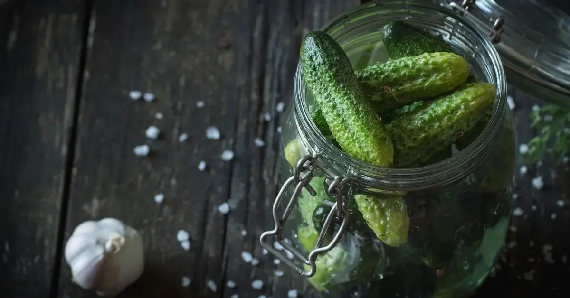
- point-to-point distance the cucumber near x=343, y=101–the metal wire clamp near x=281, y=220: 7.5 cm.
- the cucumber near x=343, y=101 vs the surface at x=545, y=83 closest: The cucumber near x=343, y=101.
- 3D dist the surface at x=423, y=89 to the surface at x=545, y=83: 14.8 cm.
